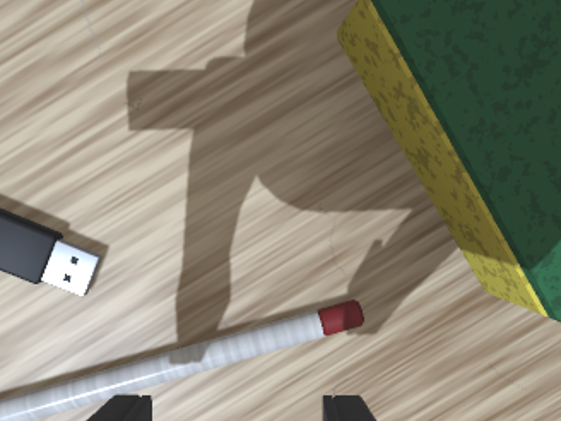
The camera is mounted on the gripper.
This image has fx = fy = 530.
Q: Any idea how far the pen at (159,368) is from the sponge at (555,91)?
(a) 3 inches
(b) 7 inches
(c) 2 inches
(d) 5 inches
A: (d)
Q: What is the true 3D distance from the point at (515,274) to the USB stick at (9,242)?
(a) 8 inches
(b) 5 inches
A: (b)
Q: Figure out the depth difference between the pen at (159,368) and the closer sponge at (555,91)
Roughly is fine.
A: 1 inch.
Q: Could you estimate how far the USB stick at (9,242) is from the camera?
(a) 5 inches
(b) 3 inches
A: (a)
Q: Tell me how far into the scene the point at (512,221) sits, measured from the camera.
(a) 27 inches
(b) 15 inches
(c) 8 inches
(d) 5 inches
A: (d)
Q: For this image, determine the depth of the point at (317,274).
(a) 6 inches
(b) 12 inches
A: (a)
